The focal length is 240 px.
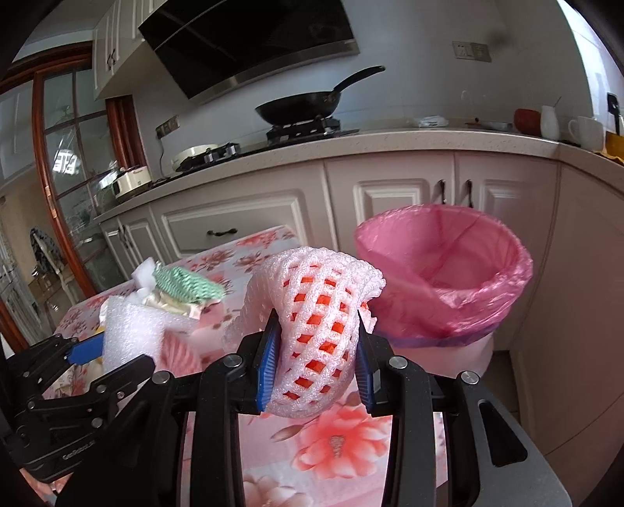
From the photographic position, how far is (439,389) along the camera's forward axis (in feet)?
0.216

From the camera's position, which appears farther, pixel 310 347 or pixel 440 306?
pixel 440 306

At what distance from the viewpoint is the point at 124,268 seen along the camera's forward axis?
1.195m

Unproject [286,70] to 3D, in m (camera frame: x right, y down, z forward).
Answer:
(-0.127, -0.872, 0.867)

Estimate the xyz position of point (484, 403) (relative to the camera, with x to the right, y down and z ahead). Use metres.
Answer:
(0.054, 0.046, 0.051)

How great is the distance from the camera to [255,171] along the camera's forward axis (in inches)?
22.71

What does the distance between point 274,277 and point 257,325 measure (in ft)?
0.106

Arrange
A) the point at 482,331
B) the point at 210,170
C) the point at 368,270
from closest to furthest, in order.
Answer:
the point at 368,270 → the point at 482,331 → the point at 210,170

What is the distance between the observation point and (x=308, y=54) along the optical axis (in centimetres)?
73.8

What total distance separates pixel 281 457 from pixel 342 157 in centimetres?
52.9

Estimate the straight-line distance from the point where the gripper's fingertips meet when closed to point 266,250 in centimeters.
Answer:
40.7

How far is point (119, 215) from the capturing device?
913 millimetres

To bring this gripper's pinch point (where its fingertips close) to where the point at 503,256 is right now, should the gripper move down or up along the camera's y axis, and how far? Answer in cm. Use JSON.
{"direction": "up", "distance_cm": 3.8}

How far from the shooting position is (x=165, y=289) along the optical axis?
1.054ft

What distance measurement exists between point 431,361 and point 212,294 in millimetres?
303

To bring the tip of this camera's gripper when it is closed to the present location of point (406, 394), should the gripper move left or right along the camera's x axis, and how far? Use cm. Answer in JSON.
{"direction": "right", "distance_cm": 2.7}

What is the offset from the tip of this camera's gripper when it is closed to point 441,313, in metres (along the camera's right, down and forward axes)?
(0.120, 0.016, 0.072)

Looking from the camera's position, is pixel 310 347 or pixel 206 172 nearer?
pixel 310 347

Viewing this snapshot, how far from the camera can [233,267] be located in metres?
0.480

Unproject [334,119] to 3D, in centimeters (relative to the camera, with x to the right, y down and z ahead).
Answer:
(7.2, -47.7, 73.3)

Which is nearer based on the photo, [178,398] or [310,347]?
[178,398]

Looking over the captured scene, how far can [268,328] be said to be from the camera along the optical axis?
10.0 cm

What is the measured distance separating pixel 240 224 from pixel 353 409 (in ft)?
2.014

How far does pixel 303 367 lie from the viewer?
0.091m

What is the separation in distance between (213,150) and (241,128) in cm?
32.1

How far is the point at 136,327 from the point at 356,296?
149 millimetres

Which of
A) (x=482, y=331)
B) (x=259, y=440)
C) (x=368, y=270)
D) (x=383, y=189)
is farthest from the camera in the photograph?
(x=383, y=189)
